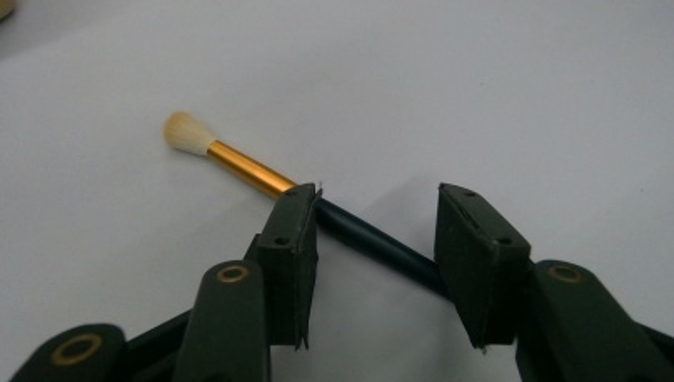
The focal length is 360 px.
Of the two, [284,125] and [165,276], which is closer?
[165,276]

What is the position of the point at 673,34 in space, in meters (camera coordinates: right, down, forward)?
(0.142, -0.066, 0.151)

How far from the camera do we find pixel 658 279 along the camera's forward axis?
10.9 cm

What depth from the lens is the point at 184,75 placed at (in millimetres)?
135

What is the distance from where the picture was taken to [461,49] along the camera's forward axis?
0.474 ft

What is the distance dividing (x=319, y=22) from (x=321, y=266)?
0.328 ft

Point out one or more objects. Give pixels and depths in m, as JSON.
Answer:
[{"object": "brush", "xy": [246, 169], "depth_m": 0.116}]

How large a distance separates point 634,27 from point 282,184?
0.537ft

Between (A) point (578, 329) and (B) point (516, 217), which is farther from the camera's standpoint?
(B) point (516, 217)

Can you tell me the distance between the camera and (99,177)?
117 millimetres

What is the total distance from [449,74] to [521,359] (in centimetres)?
10.5

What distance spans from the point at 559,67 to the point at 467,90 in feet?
0.135

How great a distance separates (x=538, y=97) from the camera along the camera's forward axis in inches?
5.35

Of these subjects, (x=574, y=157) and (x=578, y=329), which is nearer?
(x=578, y=329)

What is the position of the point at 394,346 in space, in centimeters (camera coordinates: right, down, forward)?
(1.6, 4.3, 9.9)

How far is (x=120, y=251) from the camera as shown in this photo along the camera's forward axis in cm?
10.8

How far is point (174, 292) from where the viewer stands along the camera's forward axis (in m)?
0.103

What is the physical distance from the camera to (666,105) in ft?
0.445
